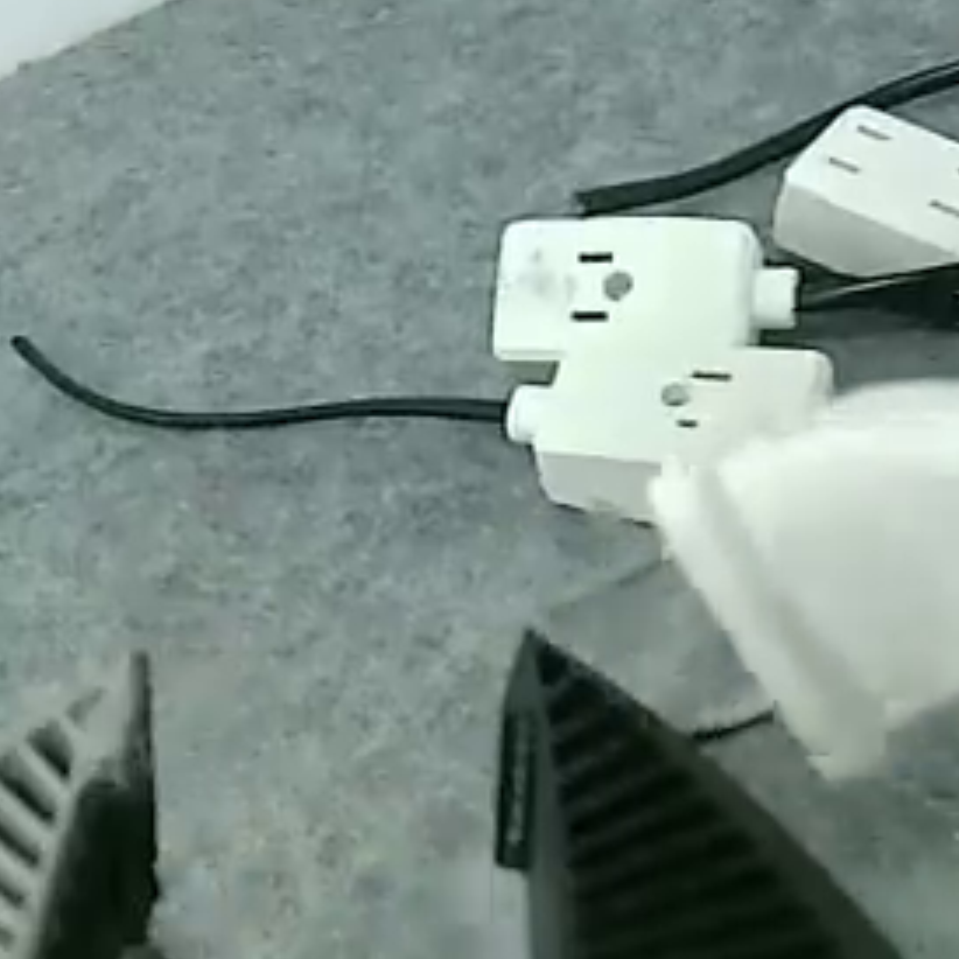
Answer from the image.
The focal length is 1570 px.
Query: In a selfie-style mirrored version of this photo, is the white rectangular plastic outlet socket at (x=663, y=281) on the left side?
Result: Yes
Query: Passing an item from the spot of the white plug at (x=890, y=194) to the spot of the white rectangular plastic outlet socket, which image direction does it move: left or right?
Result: Left
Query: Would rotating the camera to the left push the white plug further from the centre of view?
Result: Yes
